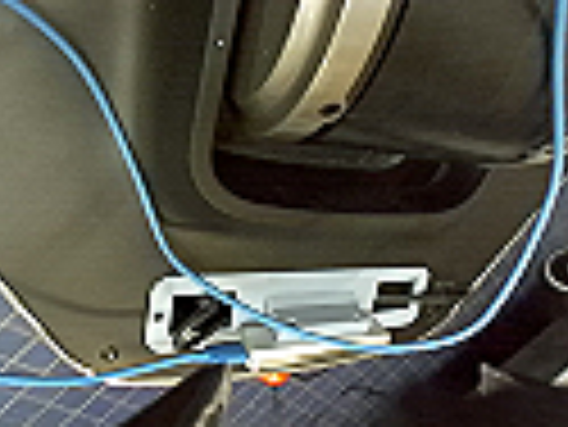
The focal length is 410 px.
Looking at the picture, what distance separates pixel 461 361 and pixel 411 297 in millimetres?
985

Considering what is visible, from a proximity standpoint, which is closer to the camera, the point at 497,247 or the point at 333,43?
the point at 333,43

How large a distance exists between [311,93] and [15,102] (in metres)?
0.130

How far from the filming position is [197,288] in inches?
9.55

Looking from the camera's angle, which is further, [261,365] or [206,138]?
[261,365]

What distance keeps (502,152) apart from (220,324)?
0.186 metres

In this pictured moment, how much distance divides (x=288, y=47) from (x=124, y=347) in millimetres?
194

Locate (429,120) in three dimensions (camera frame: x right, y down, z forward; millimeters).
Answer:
(60, -38, 170)

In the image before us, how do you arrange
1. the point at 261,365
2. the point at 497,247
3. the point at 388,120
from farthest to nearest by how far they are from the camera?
the point at 497,247, the point at 261,365, the point at 388,120

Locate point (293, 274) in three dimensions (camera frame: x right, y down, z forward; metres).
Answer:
(0.006, 0.041, 0.272)

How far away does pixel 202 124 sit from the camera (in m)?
0.184

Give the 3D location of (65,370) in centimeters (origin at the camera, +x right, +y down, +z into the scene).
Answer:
(-34.5, 24.9, 62.7)

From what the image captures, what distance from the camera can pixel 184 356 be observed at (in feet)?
0.776

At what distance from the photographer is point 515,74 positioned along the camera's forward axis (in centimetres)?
16.6

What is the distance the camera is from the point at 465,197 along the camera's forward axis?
0.938ft

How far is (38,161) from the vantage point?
18.6 cm

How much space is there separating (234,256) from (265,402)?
0.749 m

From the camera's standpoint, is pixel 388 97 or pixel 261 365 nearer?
pixel 388 97

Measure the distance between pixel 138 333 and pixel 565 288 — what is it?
115.9 centimetres

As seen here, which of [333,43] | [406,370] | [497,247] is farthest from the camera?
[406,370]

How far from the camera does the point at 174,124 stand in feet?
0.640

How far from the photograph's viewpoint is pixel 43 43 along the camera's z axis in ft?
0.564

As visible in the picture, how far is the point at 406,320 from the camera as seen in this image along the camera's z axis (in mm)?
341
